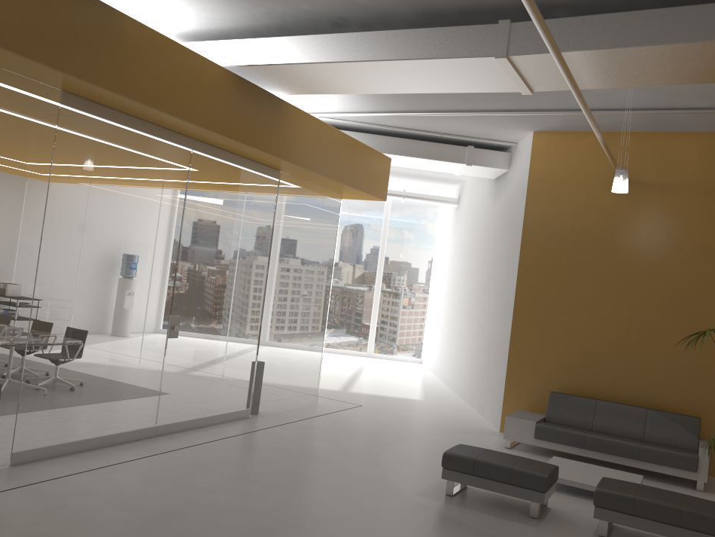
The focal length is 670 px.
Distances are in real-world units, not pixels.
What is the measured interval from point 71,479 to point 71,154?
2819mm

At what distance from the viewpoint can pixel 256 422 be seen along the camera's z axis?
28.0ft

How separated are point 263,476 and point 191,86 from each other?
3.83 metres

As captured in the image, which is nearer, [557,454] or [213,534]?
[213,534]

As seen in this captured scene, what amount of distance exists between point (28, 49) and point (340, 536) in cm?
435

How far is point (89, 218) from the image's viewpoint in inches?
246

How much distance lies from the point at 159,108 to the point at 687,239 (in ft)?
22.7

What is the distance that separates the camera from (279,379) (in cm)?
936

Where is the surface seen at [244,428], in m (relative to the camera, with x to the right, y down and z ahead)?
(-1.38, 1.95, 8.19)

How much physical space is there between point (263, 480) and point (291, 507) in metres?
0.70

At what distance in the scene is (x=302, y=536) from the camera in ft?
16.4

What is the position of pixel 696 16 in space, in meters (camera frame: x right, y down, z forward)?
(2.59, -1.93, 5.05)

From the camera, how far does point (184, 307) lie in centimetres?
752

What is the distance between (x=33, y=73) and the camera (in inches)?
213

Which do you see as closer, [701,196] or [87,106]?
[87,106]

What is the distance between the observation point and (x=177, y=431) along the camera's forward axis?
760 cm

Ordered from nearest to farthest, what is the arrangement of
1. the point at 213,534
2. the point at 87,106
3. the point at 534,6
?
the point at 534,6 → the point at 213,534 → the point at 87,106

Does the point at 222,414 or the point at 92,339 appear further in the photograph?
the point at 222,414

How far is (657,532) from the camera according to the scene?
554 centimetres

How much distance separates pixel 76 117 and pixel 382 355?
42.1 ft

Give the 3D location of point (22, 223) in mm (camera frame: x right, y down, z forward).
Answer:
(-2820, -381, 5652)

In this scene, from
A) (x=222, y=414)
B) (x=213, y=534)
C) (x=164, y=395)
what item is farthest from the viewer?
(x=222, y=414)

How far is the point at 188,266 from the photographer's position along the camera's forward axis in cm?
751
